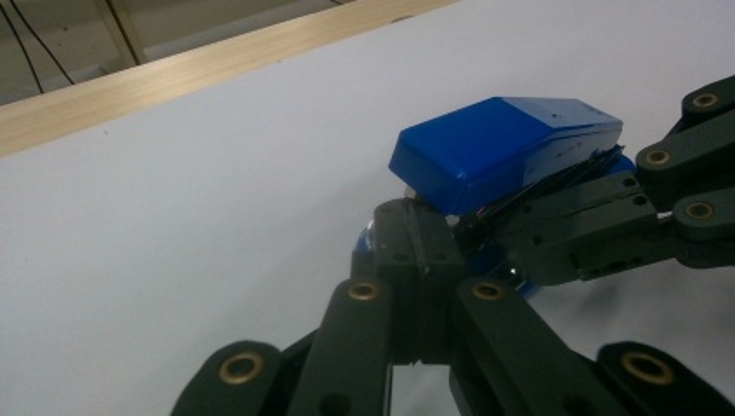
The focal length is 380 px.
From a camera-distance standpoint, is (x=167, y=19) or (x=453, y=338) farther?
(x=167, y=19)

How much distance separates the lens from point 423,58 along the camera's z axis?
0.840ft

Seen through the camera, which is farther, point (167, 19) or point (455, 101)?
point (167, 19)

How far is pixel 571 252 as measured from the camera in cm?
9.4

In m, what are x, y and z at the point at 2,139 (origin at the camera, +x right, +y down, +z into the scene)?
(-0.220, -0.042, 0.226)

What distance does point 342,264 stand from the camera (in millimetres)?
145

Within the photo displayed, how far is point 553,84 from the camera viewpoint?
0.774 feet

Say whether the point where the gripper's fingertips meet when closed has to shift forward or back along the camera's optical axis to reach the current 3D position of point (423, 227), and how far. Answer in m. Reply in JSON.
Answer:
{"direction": "back", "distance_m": 0.038}

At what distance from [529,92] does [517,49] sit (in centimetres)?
5.6

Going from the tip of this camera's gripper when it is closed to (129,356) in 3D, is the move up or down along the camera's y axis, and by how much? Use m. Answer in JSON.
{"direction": "down", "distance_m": 0.040}

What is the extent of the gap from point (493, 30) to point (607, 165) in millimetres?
178

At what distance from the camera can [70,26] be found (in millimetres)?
1005

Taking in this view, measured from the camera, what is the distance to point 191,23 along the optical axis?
3.976ft

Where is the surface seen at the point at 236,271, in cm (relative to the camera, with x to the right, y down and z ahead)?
(-5.0, 2.4, 14.3)

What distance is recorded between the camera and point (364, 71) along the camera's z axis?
0.794ft

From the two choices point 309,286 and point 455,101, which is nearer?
point 309,286

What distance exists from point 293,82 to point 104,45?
1.18 meters

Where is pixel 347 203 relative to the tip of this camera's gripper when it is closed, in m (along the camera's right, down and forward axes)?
(-0.019, -0.010, 0.053)

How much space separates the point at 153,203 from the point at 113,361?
0.07m

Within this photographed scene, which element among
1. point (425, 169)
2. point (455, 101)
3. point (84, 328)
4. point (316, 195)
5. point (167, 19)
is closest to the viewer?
point (425, 169)

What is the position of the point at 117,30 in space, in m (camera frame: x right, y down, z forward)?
(-0.729, -0.518, 1.084)

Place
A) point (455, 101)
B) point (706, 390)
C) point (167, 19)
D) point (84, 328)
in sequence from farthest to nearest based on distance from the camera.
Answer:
point (167, 19) → point (455, 101) → point (84, 328) → point (706, 390)

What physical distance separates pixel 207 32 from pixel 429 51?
125.1 cm

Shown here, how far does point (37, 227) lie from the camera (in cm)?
15.5

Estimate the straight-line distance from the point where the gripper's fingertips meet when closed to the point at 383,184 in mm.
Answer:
64

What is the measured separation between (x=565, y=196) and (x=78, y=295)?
165mm

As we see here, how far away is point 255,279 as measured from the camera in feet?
0.46
